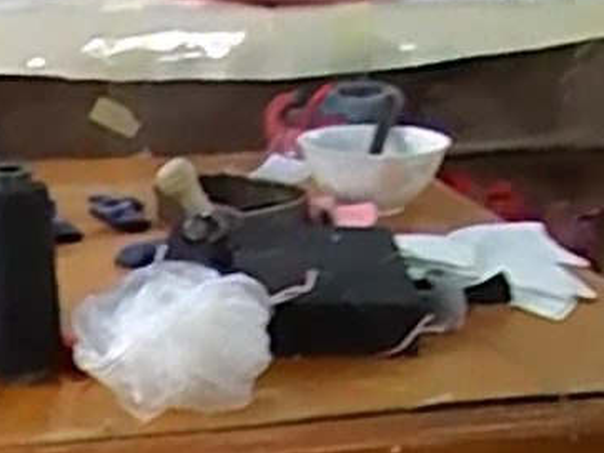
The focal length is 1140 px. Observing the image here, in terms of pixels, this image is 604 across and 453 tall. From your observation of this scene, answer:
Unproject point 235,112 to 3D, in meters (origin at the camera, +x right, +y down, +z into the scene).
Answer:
(-0.067, -0.116, 1.155)

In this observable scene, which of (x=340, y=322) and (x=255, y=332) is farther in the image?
(x=340, y=322)

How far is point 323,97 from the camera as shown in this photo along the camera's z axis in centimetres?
114.1

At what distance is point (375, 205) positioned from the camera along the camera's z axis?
0.886 m

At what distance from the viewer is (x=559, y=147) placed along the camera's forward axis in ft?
4.323

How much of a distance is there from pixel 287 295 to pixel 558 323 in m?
0.196

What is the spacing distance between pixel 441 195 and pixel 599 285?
9.96 inches

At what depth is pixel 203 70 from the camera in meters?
1.161

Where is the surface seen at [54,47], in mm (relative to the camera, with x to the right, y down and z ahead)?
(-242, -175, 1101)

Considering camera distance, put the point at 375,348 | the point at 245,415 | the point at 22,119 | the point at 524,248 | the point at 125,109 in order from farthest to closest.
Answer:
1. the point at 125,109
2. the point at 22,119
3. the point at 524,248
4. the point at 375,348
5. the point at 245,415

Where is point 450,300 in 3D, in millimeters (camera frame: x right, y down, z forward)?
(88, 44, 688)

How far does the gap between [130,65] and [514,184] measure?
514 millimetres

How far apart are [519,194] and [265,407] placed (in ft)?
2.893

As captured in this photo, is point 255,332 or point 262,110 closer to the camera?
point 255,332

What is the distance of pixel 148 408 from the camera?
56.1cm

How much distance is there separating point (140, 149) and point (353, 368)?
0.639 m

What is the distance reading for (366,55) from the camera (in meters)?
1.303

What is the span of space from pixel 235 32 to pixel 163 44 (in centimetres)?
8.8

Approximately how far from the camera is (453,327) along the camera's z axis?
0.689 metres

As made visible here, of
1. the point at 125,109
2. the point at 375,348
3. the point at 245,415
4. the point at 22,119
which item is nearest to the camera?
the point at 245,415

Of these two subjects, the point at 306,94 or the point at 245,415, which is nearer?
the point at 245,415

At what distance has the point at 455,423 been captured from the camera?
583 millimetres

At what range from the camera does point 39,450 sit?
1.753ft
